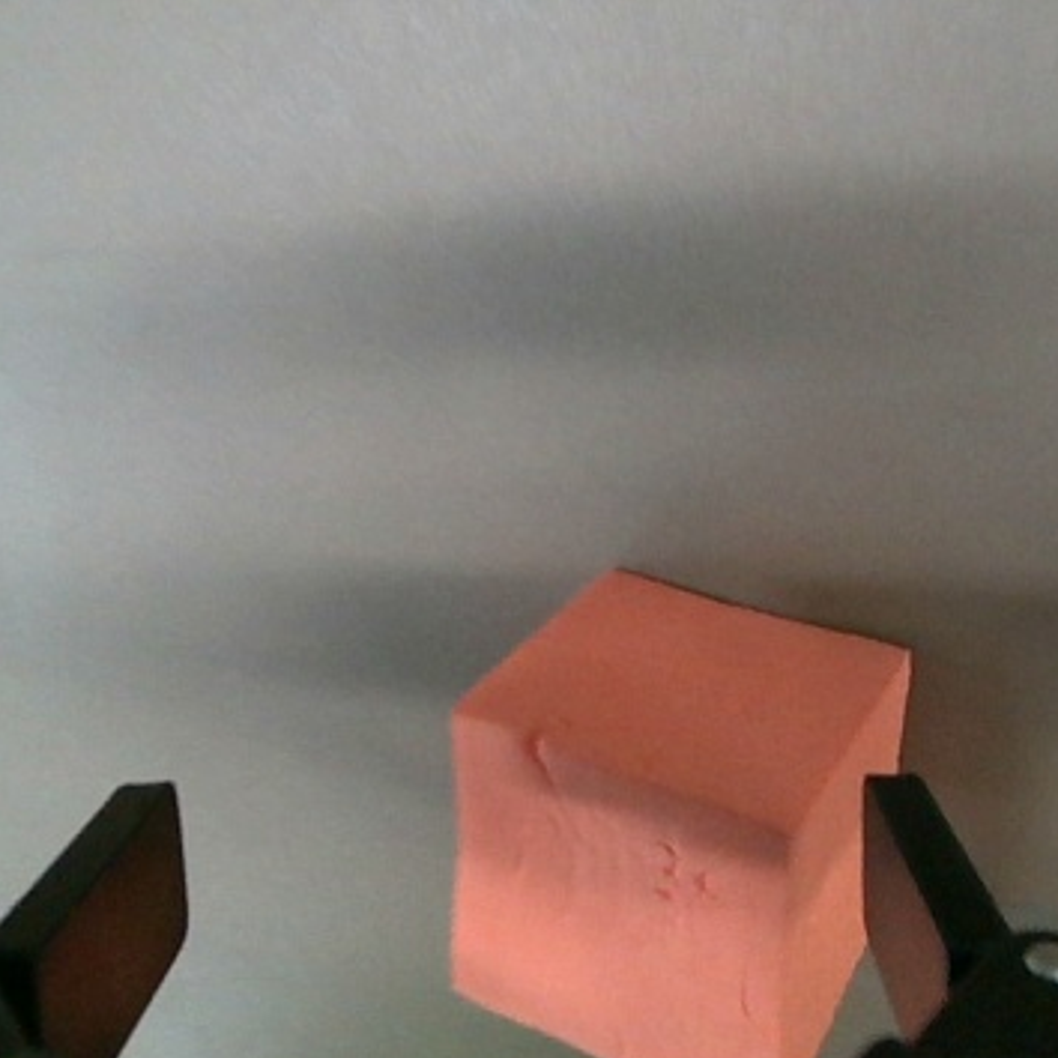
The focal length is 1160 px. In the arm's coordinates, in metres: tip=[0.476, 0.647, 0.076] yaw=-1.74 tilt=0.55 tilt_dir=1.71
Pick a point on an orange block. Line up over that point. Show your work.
Orange block: pixel (670, 844)
Spot straight below the gripper: (545, 785)
Offset right in the image ≈ 0.021 m
Offset up in the image ≈ -0.003 m
Image right, in the arm's axes = (cos(yaw), sin(yaw)) = (cos(-1.74), sin(-1.74)) = (-0.168, -0.986)
Image up, in the arm's axes = (-sin(yaw), cos(yaw)) = (0.986, -0.168)
Move = offset right × image right + offset up × image up = 0.021 × (-0.168, -0.986) + (-0.003) × (0.986, -0.168) = (-0.006, -0.020) m
Target = tip + move = (0.476, 0.647) + (-0.006, -0.020) = (0.470, 0.627) m
Distance to move = √((-0.006)² + (-0.020)²) = 0.021 m
Lined up already (within 0.02 m)? 0.021 ≥ 0.02, so no
